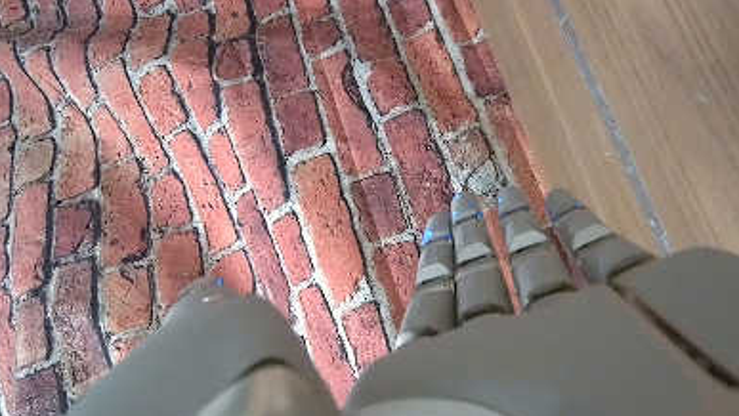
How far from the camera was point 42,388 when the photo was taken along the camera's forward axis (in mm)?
608

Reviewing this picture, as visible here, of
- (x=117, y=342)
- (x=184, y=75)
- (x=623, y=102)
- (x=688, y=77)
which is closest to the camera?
(x=688, y=77)

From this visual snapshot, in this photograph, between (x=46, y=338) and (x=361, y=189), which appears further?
(x=46, y=338)

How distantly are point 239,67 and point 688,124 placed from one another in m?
0.603

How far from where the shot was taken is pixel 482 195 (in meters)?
0.537

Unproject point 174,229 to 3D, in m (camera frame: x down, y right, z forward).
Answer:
(0.032, -0.298, 0.698)

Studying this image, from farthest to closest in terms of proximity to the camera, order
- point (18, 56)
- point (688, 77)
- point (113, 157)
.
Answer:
point (18, 56)
point (113, 157)
point (688, 77)

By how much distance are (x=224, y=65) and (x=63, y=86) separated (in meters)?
0.322

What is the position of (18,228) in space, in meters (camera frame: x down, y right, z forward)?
(0.029, -0.537, 0.718)

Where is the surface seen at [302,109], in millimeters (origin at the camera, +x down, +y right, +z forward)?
(-128, -91, 618)

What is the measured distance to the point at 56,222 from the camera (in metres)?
0.708

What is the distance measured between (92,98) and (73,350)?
378mm

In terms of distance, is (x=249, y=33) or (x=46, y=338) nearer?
(x=46, y=338)

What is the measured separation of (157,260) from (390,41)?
1.513ft

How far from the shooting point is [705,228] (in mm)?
218

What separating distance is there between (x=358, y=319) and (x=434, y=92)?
0.306 metres

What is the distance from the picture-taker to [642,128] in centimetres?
24.9

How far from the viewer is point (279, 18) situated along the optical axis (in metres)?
0.733

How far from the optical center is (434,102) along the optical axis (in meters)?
0.590

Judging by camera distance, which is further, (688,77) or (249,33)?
(249,33)

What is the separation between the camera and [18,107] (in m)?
0.838

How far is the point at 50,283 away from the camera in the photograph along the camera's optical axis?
65.6 centimetres

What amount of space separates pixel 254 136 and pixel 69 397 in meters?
0.402
